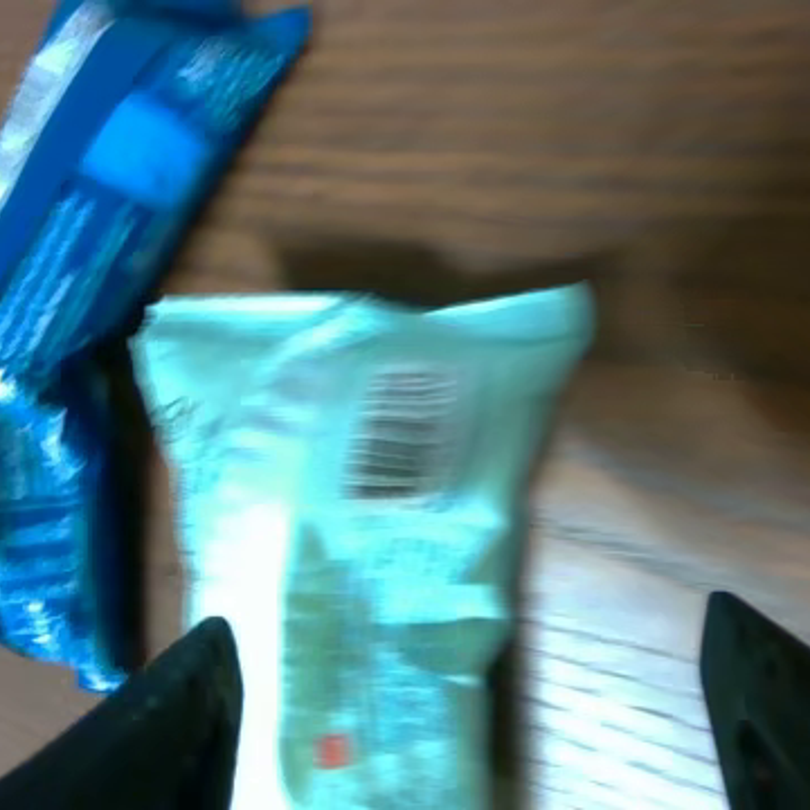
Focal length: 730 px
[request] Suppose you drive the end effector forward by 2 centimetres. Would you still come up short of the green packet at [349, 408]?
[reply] yes
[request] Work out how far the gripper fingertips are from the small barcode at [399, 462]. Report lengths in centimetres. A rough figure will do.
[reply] 4 centimetres
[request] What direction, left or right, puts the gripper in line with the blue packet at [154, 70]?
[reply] left
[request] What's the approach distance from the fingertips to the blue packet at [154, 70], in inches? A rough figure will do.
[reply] 4 inches
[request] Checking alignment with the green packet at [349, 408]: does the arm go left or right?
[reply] left
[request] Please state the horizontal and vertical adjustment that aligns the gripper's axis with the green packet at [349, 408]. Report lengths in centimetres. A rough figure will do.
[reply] 2 centimetres left and 2 centimetres up
